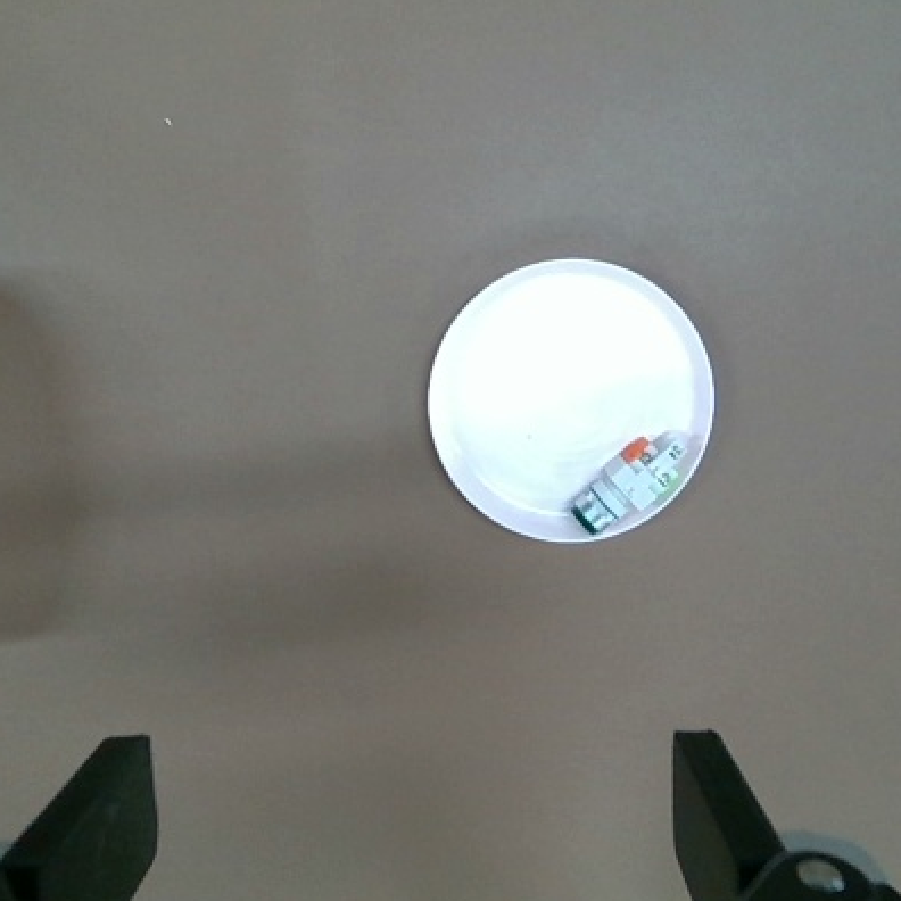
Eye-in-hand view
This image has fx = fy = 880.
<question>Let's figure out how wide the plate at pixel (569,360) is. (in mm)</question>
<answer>Around 185 mm.</answer>
